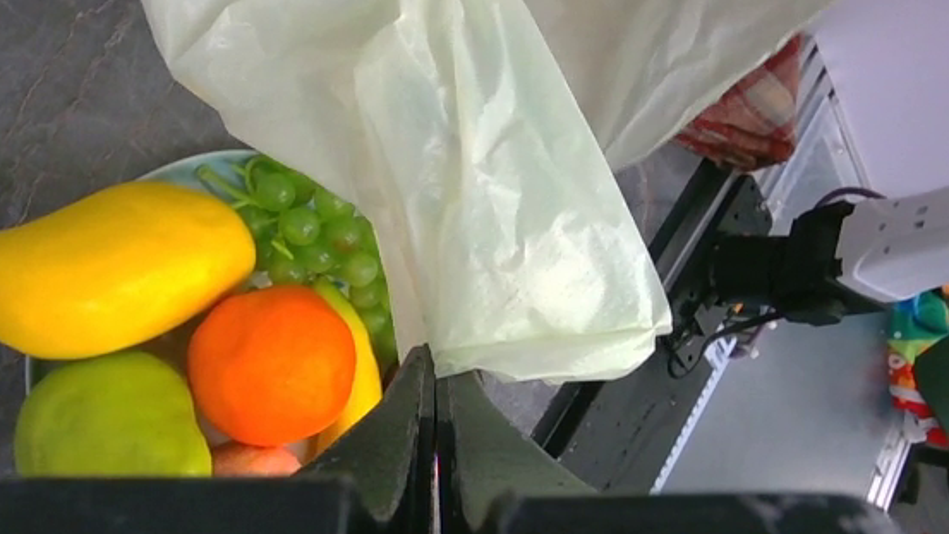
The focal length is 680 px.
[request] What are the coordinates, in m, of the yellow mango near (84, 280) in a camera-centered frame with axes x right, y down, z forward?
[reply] [-0.135, 0.003, 0.251]
